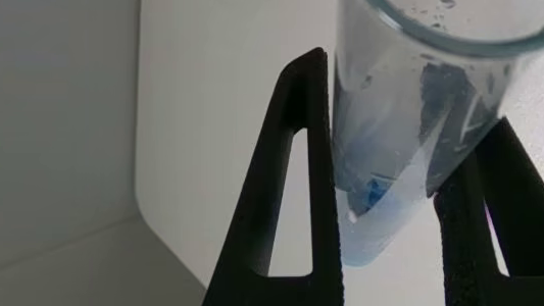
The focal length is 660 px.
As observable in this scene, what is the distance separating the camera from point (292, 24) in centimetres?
36.9

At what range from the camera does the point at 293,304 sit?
0.267 ft

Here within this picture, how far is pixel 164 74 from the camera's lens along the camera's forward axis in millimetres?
499

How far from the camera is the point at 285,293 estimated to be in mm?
83

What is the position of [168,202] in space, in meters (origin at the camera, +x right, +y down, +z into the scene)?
(-0.082, 0.039, 0.551)

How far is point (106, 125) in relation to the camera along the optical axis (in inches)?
21.42

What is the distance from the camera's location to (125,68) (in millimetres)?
525

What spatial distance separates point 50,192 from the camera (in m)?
0.546

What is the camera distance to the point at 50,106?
502 millimetres

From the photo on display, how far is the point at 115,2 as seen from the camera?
1.599 feet

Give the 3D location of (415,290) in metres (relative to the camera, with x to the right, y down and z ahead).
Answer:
(0.077, 0.072, 0.351)

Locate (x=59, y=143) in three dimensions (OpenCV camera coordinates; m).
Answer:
(-0.163, -0.009, 0.525)

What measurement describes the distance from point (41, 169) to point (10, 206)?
0.037m

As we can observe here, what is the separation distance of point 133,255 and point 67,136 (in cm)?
16.5
